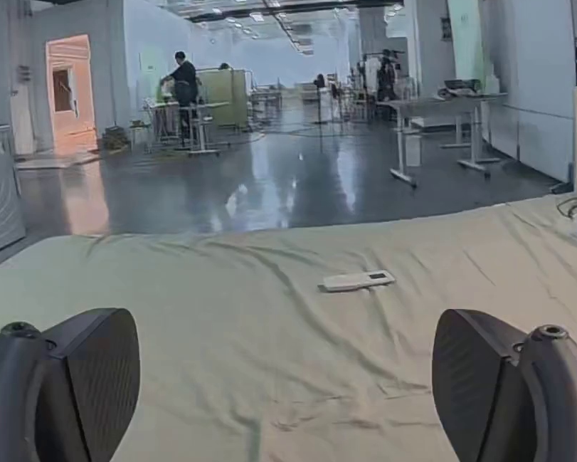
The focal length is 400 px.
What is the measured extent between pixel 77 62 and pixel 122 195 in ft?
14.311

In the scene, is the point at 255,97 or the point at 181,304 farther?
the point at 255,97

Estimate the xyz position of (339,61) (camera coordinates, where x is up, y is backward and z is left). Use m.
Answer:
(3.056, -6.848, -0.947)

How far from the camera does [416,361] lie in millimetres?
638

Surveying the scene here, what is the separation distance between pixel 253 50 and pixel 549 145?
5.495m

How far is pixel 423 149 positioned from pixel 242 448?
490.9cm

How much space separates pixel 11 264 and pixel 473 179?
3492 mm

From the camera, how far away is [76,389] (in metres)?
0.085

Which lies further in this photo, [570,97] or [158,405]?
[570,97]

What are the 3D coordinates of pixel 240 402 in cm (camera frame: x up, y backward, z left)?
(-26.5, -59.1, 7.2)

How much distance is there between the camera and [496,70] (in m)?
3.821

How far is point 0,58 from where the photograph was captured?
5.726 metres

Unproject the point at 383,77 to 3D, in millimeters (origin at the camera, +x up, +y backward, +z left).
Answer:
(2619, -6506, -1675)

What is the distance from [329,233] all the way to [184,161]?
15.088 ft

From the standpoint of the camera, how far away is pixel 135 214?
343.6cm

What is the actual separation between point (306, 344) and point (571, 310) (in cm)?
51.4

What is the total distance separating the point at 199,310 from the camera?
857mm

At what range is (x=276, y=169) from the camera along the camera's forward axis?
4634 millimetres

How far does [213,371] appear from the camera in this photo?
66.3 centimetres

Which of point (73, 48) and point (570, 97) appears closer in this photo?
point (570, 97)

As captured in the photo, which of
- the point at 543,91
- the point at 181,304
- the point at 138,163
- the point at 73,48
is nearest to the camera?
the point at 181,304

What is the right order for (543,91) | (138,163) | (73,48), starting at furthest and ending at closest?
(73,48) > (138,163) > (543,91)

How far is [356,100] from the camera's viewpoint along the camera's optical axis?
668.5cm
